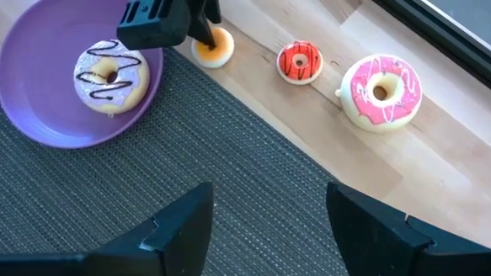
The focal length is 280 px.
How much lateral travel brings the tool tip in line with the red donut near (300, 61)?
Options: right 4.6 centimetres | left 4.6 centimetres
right 4.6 centimetres

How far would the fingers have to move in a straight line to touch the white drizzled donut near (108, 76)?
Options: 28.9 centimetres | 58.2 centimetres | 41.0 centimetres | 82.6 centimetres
28.9 centimetres

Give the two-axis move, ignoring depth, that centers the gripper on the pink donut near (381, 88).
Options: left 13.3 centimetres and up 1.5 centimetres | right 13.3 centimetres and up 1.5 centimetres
right 13.3 centimetres and up 1.5 centimetres

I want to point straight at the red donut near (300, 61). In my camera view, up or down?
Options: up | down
up

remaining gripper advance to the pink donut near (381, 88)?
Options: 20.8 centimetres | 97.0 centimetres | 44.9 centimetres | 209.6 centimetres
20.8 centimetres

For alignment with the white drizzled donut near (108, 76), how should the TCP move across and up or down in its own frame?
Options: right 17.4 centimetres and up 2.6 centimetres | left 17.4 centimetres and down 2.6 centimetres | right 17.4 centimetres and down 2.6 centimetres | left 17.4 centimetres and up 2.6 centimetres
left 17.4 centimetres and up 2.6 centimetres

